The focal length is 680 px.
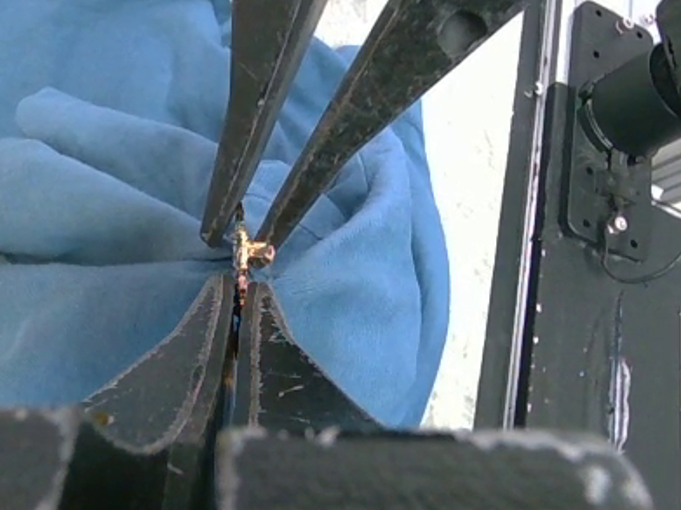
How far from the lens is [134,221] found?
0.241 m

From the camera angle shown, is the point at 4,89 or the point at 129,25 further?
the point at 129,25

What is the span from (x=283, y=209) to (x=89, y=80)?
0.240m

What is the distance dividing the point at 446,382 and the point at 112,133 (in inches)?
8.97

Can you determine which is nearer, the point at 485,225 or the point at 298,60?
the point at 298,60

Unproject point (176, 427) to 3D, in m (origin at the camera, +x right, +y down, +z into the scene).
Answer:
(-0.018, 0.019, 0.073)

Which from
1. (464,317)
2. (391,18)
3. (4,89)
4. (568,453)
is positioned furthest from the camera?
(464,317)

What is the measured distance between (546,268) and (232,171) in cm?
34.0

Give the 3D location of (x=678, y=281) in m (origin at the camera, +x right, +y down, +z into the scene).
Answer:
(0.231, 0.017, 0.493)

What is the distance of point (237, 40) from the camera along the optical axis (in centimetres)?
12.5

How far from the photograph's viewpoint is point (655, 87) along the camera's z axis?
446mm

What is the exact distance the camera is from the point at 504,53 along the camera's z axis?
0.490 meters

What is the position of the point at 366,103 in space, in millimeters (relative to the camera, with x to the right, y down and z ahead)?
(5, -29, 129)

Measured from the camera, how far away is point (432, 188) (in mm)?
418

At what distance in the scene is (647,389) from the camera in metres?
0.453

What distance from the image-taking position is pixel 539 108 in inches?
19.43

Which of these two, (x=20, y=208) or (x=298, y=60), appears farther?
(x=20, y=208)

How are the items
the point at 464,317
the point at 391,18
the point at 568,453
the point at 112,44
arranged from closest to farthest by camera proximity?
1. the point at 568,453
2. the point at 391,18
3. the point at 112,44
4. the point at 464,317

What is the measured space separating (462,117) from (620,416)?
0.210 m

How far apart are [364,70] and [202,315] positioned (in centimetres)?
5.3

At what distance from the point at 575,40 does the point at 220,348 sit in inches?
19.26

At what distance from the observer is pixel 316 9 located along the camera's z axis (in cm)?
12.9

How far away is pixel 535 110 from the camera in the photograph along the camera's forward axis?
49.1 cm
